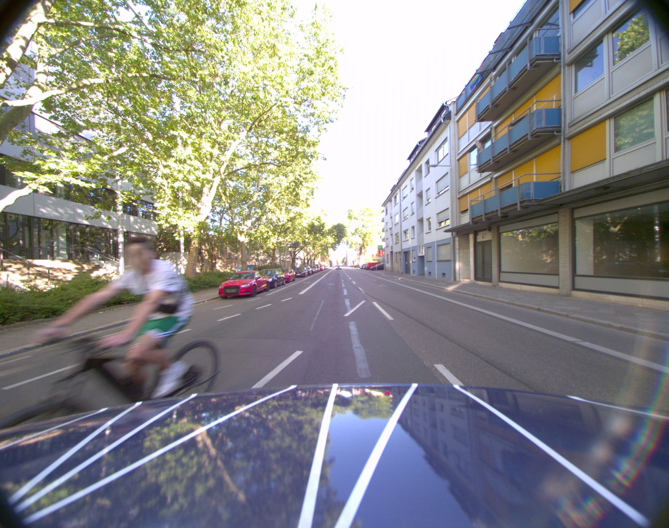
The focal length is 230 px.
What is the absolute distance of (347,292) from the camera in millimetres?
13562

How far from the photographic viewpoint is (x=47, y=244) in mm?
18471

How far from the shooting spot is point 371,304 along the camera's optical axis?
9728mm

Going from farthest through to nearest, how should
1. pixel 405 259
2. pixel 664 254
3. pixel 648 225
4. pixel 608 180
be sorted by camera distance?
pixel 405 259
pixel 664 254
pixel 648 225
pixel 608 180

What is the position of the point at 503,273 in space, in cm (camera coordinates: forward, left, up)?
(1259, -901, -37)

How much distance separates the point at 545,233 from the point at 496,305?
6.78 meters

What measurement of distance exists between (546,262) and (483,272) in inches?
117

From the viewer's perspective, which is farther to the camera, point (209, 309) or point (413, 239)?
point (413, 239)

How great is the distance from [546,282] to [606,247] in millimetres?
6508

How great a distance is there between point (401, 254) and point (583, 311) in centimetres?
2537

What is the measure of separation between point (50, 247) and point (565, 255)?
32894 mm

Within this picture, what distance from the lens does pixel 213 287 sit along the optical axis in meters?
16.4

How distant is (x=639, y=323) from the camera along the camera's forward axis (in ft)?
18.8

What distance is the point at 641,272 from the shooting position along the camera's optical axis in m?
12.7

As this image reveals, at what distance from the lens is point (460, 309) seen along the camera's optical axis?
27.7 ft

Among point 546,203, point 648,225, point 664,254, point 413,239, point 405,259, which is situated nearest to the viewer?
point 546,203

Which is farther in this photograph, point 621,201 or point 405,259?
point 405,259

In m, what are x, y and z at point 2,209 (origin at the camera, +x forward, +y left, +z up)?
(6.47, 9.17, 1.57)

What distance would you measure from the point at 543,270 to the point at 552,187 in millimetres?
5804

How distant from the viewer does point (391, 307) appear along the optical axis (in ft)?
29.4

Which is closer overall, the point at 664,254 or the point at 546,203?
the point at 546,203

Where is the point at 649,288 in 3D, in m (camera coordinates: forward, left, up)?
(6.66, -8.88, -0.62)

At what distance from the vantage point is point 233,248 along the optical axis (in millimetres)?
53900
